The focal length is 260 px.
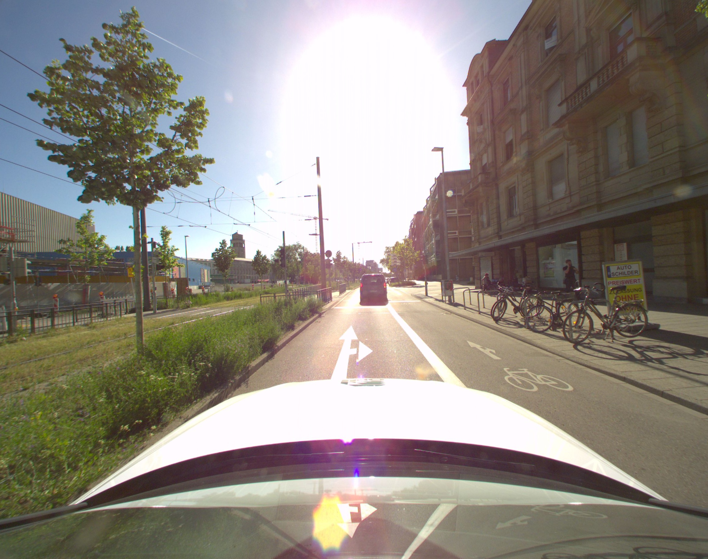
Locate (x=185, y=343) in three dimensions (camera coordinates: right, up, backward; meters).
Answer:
(-2.81, -1.05, -4.28)

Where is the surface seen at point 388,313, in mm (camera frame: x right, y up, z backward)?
(1259, -1518, -11410)

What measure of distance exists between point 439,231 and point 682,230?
1755 inches

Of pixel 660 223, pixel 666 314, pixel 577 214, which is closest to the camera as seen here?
pixel 666 314

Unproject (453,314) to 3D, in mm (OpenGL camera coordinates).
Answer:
(3822, -1452, -10678)

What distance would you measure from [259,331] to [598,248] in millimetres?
14592

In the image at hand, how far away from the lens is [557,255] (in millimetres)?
14382

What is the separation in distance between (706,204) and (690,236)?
112 centimetres

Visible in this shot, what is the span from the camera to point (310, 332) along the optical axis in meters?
7.74

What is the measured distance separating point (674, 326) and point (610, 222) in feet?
20.5

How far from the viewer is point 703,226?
342 inches

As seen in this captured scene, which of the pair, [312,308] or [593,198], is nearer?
[312,308]

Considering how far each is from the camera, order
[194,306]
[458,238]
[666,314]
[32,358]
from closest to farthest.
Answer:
[32,358] → [666,314] → [194,306] → [458,238]

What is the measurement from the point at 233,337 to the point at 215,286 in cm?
5942

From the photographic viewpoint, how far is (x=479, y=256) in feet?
67.3

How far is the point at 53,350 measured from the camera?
7091mm

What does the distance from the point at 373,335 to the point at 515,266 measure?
16234mm

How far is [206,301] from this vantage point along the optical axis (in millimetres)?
21210

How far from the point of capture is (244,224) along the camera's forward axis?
17959 mm

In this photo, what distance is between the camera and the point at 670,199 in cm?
775

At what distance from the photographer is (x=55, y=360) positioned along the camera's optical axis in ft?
19.4

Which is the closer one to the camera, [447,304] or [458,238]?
[447,304]
